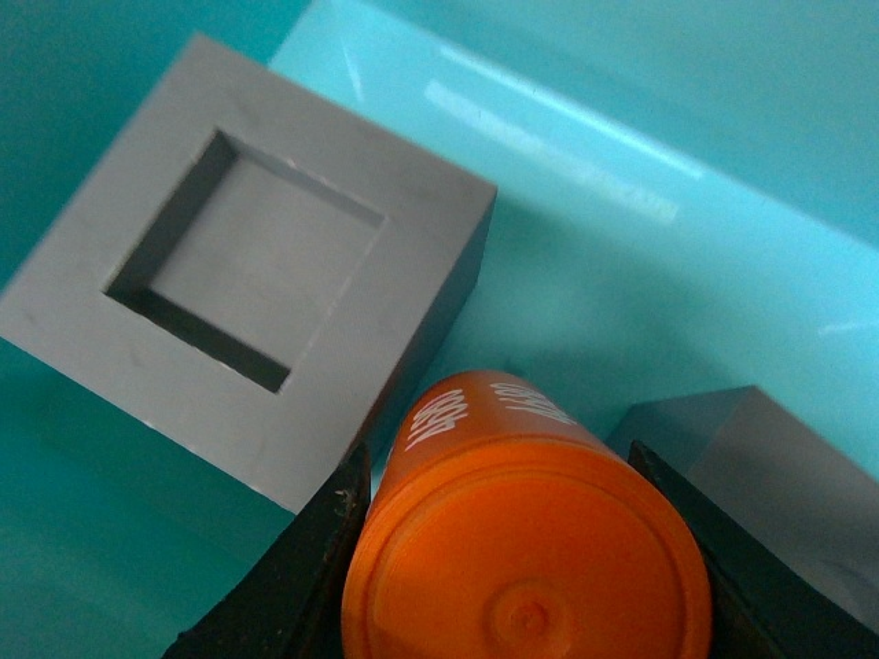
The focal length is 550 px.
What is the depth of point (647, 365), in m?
0.193
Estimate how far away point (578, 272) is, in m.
0.199
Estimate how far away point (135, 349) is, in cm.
11.5
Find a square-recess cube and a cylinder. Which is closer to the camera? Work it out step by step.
Square-recess cube: pixel (247, 268), depth ≈ 12.7 cm
Cylinder: pixel (529, 549), depth ≈ 6.4 cm
Compare the depths: 6.4 < 12.7
Closer to the camera: cylinder
